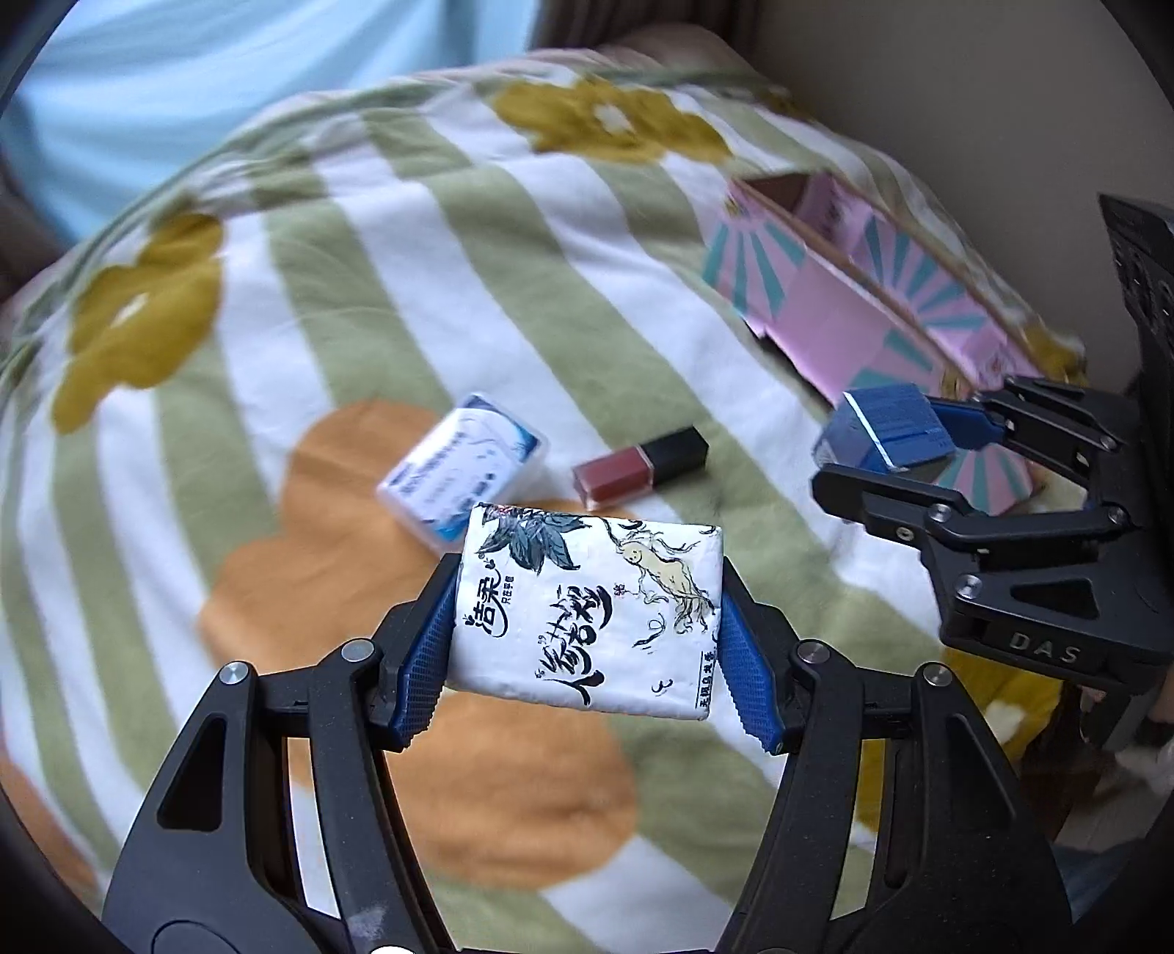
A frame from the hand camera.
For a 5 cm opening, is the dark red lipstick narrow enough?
Yes
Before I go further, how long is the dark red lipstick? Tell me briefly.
About 8.5 cm, I think.
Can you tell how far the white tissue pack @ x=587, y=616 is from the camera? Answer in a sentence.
That's 9.4 cm.
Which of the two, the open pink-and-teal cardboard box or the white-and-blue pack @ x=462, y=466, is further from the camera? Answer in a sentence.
I'd go with the open pink-and-teal cardboard box.
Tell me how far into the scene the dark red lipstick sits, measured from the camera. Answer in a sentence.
It's roughly 26.3 cm from the lens.
